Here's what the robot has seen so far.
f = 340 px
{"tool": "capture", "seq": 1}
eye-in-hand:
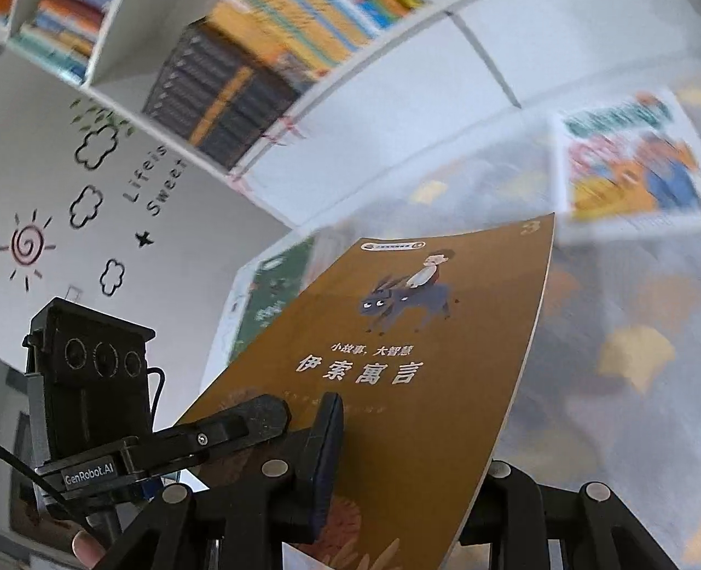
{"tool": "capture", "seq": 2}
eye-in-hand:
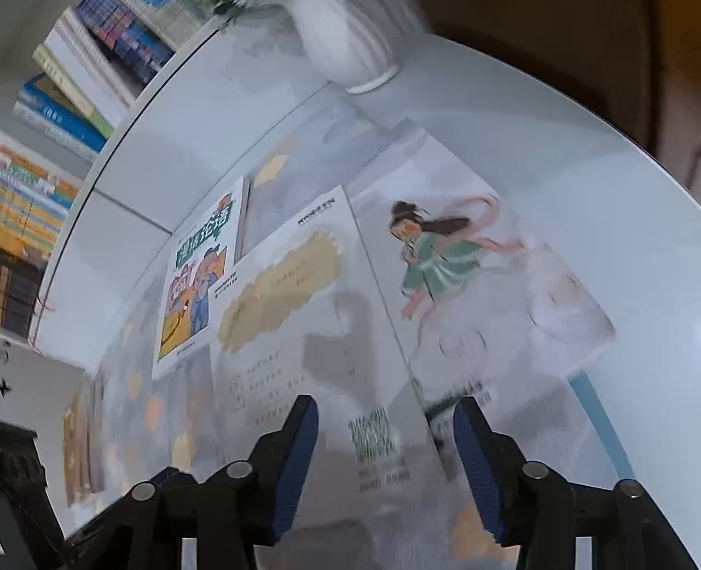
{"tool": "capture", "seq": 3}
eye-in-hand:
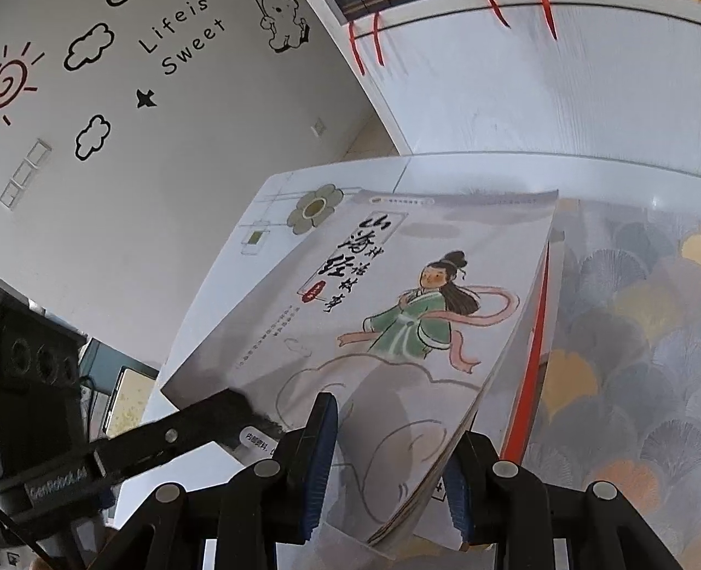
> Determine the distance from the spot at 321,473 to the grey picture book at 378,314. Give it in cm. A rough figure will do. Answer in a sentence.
The distance separating the spot at 321,473 and the grey picture book at 378,314 is roughly 9 centimetres.
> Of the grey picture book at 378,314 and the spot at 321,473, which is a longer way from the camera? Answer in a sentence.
Between the grey picture book at 378,314 and the spot at 321,473, the more distant from the lens is the grey picture book at 378,314.
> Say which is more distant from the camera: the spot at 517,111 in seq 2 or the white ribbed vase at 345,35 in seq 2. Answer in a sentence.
Of the two, the spot at 517,111 in seq 2 and the white ribbed vase at 345,35 in seq 2, the farther is the white ribbed vase at 345,35 in seq 2.
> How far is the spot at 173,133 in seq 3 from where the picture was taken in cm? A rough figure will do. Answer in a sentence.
The spot at 173,133 in seq 3 has a depth from the camera of 114 centimetres.
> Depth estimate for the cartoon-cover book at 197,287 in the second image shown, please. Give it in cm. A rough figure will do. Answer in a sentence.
The z-distance from the camera to the cartoon-cover book at 197,287 in the second image shown is 35 centimetres.
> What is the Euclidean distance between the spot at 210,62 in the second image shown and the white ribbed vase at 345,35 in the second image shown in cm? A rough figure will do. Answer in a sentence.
Measured point to point, the spot at 210,62 in the second image shown and the white ribbed vase at 345,35 in the second image shown are 19 centimetres apart.
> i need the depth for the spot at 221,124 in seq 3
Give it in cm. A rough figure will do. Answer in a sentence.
The camera's distance to the spot at 221,124 in seq 3 comes out to 130 centimetres.
